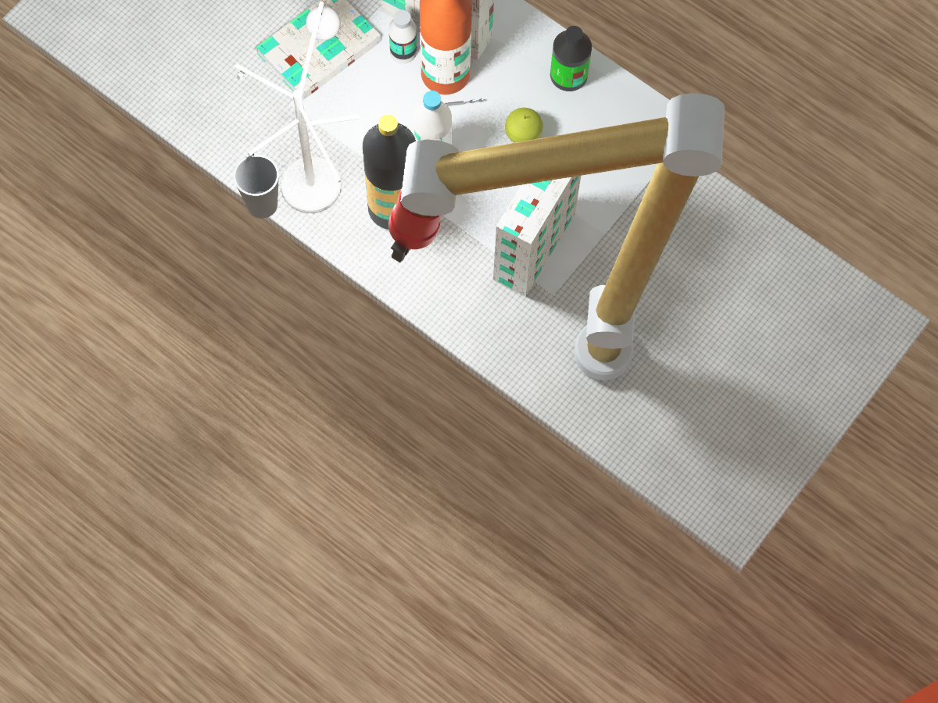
The direct distance between the bottle seen at (402, 37) and the spot at pixel (417, 8) works out to 0.07m.
The vector from the box seen at (532, 230) to the book seen at (325, 54) has a length of 0.59m.
The range from the camera to the box seen at (532, 230) is 2.99m.
